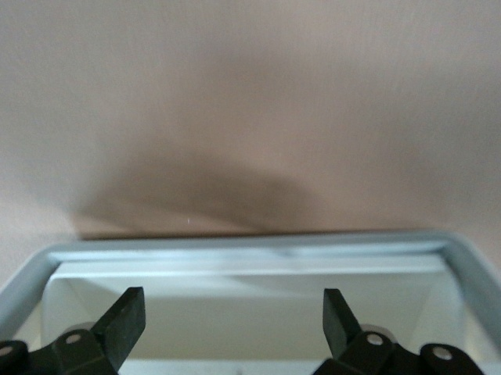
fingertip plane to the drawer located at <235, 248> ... 3 cm.
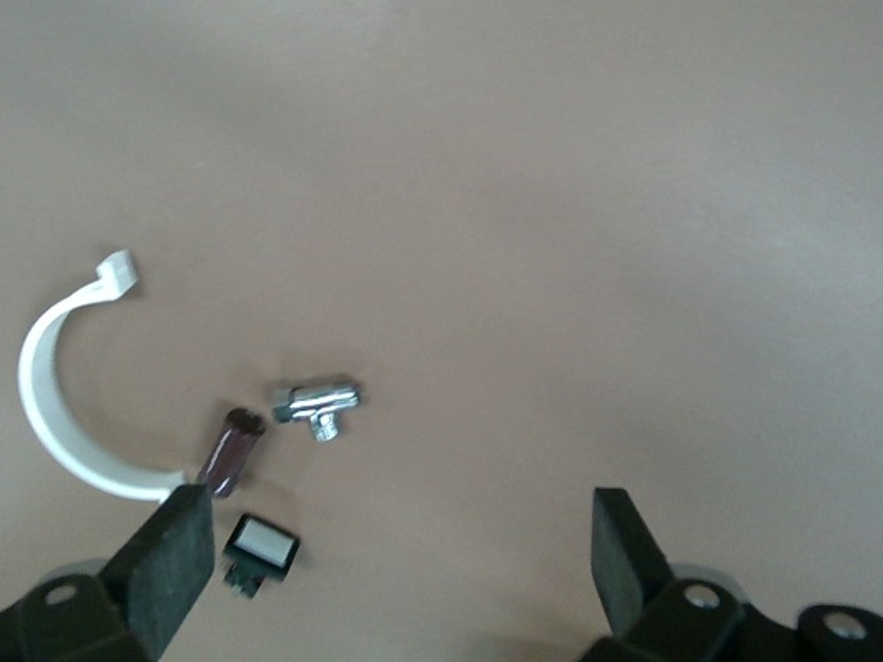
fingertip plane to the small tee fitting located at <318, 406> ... 28 cm.
